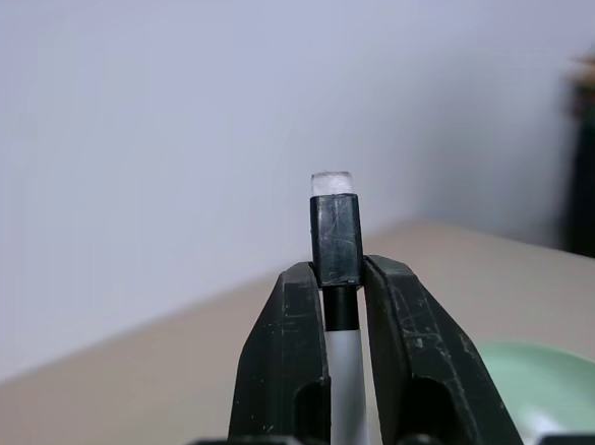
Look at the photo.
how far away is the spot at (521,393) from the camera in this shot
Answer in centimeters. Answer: approximately 33.5 cm
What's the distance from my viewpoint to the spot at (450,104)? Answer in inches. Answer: approximately 32.9 in
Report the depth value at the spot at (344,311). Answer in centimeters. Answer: approximately 10.0 cm
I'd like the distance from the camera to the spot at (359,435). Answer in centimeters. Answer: approximately 9.3 cm
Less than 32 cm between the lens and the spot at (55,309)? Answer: no
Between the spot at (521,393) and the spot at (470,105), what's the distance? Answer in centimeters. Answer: approximately 69.1 cm
